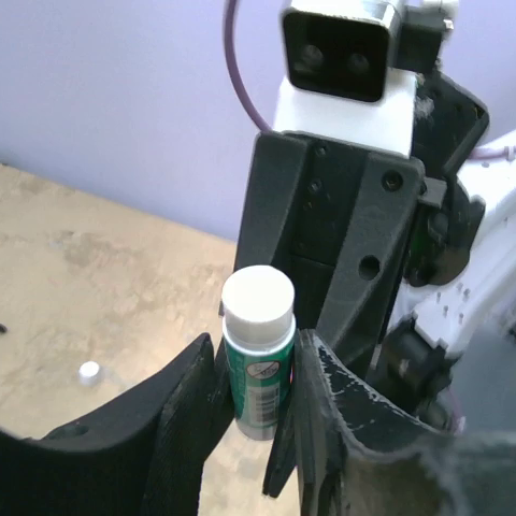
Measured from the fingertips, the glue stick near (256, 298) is 3.6 centimeters away.
